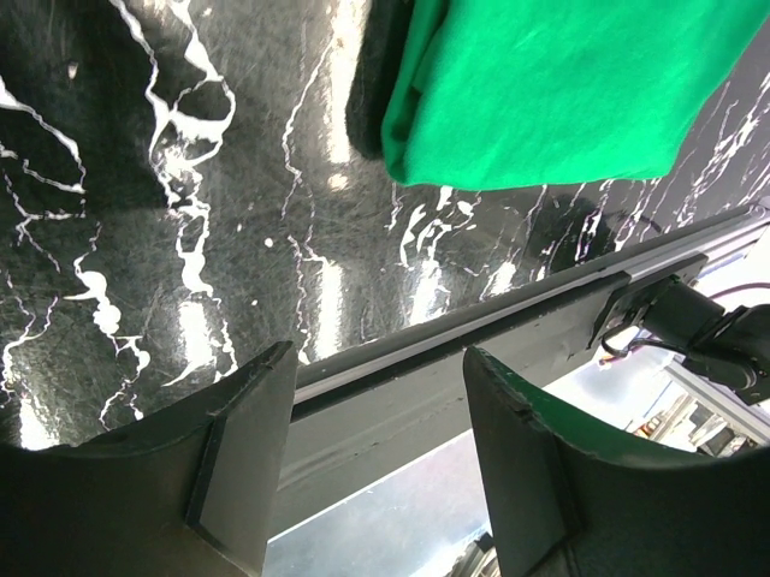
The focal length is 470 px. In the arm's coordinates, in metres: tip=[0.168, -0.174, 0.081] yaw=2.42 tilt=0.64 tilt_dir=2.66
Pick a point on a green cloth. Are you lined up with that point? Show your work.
Green cloth: at (520, 93)
Spot straight below the gripper: (279, 242)
Gap right in the picture ≈ 0.099 m
Gap up in the picture ≈ 0.050 m
Picture right, in the arm's axes = (cos(yaw), sin(yaw)) = (cos(2.42), sin(2.42)) = (-0.751, 0.661)
Picture up, in the arm's axes = (-sin(yaw), cos(yaw)) = (-0.661, -0.751)
Move = gap right · picture right + gap up · picture up = 0.099 · (-0.751, 0.661) + 0.050 · (-0.661, -0.751) = (-0.107, 0.028) m
New position = tip + move = (0.168, -0.174) + (-0.107, 0.028) = (0.061, -0.146) m
Length of the move = √((-0.107)² + 0.028²) = 0.111 m
Lined up (within 0.02 m)? 0.111 ≥ 0.02, so no
